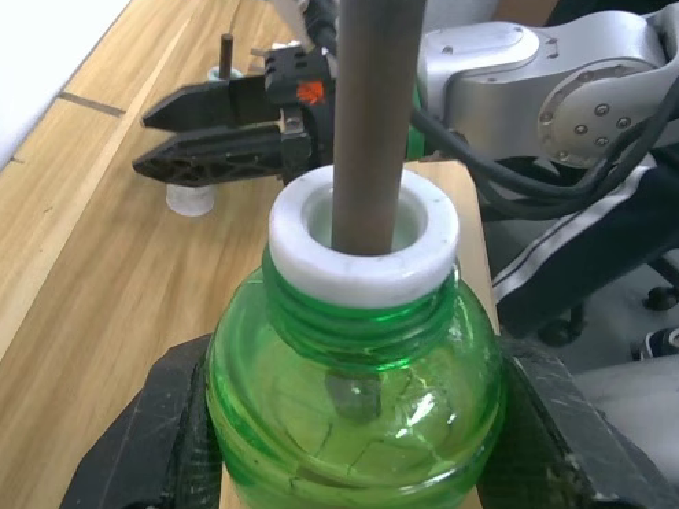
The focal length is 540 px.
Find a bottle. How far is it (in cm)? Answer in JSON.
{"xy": [355, 377], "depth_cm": 6.6}
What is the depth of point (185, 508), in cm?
6.3
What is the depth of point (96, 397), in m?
0.236
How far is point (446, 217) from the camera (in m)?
0.065
